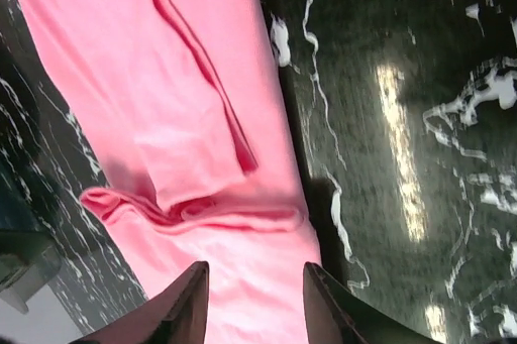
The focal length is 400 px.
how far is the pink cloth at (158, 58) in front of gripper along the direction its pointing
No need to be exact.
~13 centimeters
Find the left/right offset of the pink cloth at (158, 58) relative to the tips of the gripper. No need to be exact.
6 centimeters to the left
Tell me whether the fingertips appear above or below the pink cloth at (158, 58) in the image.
below
